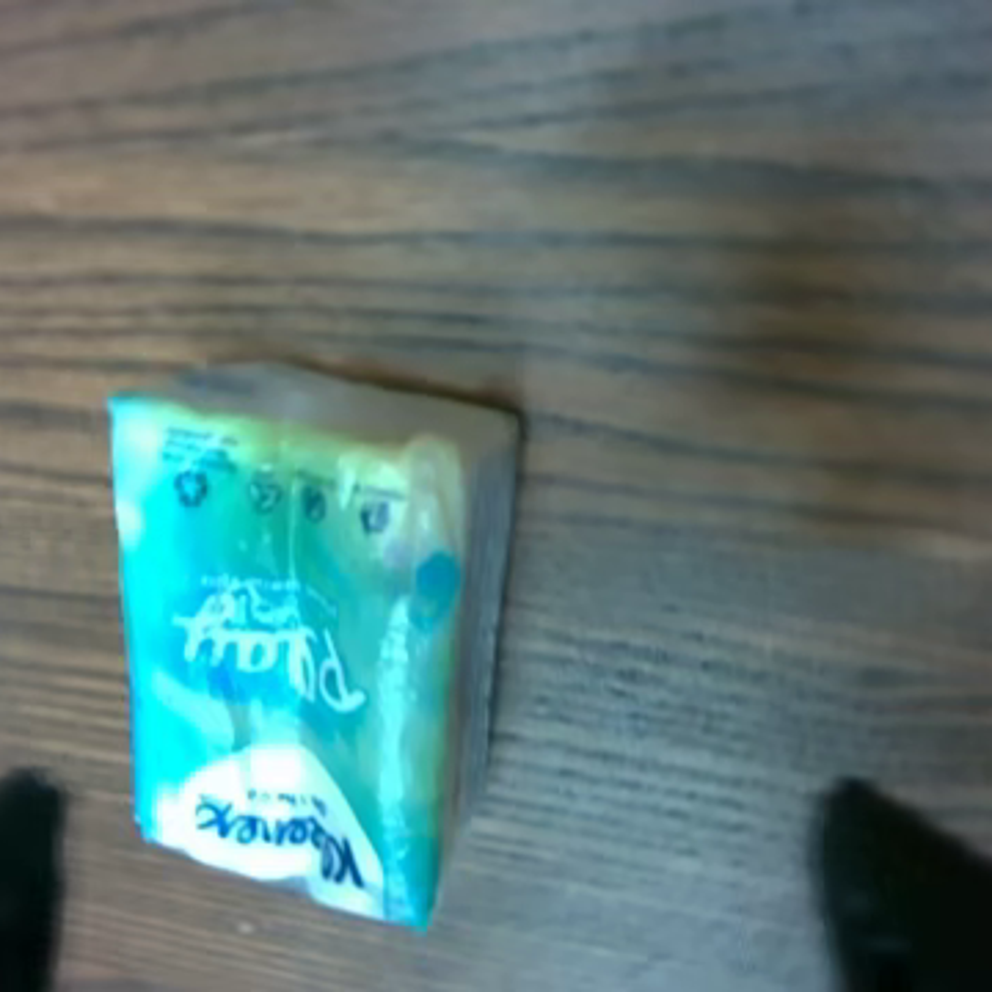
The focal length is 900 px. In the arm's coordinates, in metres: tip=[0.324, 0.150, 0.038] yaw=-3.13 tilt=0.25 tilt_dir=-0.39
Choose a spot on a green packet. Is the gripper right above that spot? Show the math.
Green packet: pixel (315, 486)
Spot straight below the gripper: (531, 623)
Gap right in the image ≈ -0.021 m
Gap up in the image ≈ 0.031 m
Image right, in the arm's axes = (cos(yaw), sin(yaw)) = (cos(-3.13), sin(-3.13)) = (-1.000, -0.012)
Image up, in the arm's axes = (-sin(yaw), cos(yaw)) = (0.012, -1.000)
Move = gap right · image right + gap up · image up = -0.021 · (-1.000, -0.012) + 0.031 · (0.012, -1.000) = (0.021, -0.031) m
New position = tip + move = (0.324, 0.150) + (0.021, -0.031) = (0.345, 0.119) m
Distance to move = √(0.021² + (-0.031)²) = 0.037 m
Lined up (within 0.02 m)? 0.037 ≥ 0.02, so no
